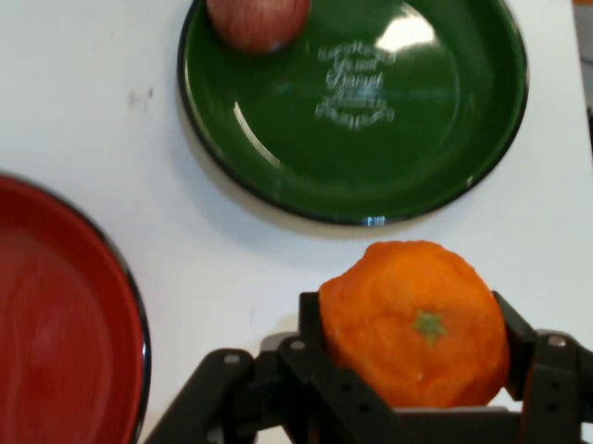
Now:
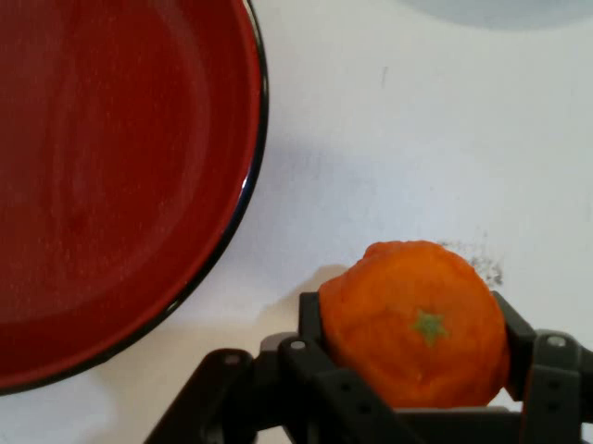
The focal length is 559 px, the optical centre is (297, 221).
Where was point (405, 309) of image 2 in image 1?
moved
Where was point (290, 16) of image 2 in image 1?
[176, 275]
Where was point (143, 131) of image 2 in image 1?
[57, 385]
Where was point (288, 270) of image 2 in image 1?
out of view
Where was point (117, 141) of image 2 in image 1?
[36, 394]
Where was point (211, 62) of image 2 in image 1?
[110, 325]
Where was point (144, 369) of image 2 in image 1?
out of view
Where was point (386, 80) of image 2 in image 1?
[254, 321]
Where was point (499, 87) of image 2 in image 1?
hidden
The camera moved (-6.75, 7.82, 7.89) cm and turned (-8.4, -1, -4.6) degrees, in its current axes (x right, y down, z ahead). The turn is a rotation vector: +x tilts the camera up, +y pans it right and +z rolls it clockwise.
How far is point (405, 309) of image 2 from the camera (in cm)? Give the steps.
In image 1: it moved, so can't triangulate
Depth by eye ~ 14.9 cm
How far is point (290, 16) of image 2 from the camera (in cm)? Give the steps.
In image 1: (176, 275)
Lens distortion: small
Without the rotation = (176, 275) rotated by (8.4, 1, 4.6) degrees = (186, 183)
Parallax in y = 183 - 16 = 167 px
Pixels from centre = 183 - 221 = -38 px
Depth = (focal length * move down - pixels from centre * move ahead) / parallax = (559 * 7.82 - (-38) * 7.89) / 167 = (4371.38 - (-299.82)) / 167 = 4671.2 / 167 = 28.0 cm
